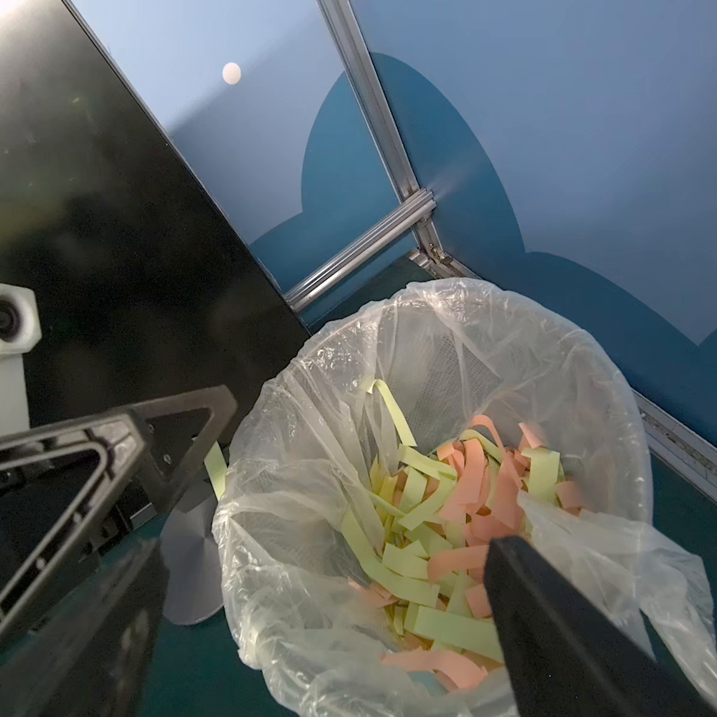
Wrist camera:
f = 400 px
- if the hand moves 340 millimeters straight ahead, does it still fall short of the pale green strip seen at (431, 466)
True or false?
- false
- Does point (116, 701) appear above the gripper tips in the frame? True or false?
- False.
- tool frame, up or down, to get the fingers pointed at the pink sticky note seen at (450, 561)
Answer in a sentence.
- In the tool frame, pointing straight at the pink sticky note seen at (450, 561) requires the gripper to move down.
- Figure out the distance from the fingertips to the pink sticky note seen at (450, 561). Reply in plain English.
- Distance from the fingertips to the pink sticky note seen at (450, 561): 298 millimeters.
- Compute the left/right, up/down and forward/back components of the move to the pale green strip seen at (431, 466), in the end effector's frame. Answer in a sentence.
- The fingertips will meet the pale green strip seen at (431, 466) after a gripper-frame move of 114 millimeters right, 200 millimeters down and 249 millimeters forward.
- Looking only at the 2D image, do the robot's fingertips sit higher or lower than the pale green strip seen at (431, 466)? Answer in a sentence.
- In the 2D image, the robot's fingertips appear lower than the pale green strip seen at (431, 466).
